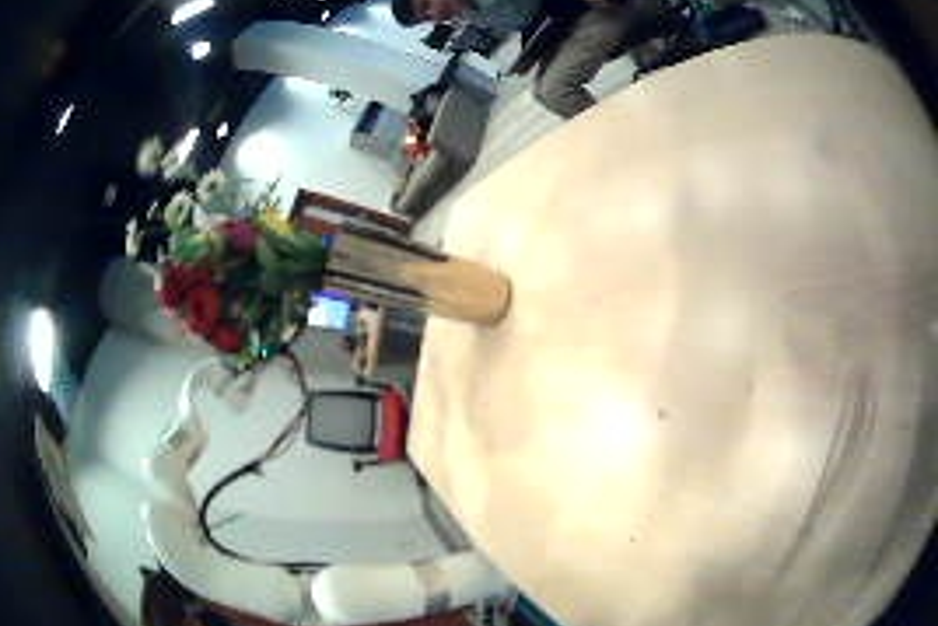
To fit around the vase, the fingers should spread 8 centimetres.
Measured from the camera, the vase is 33 centimetres away.
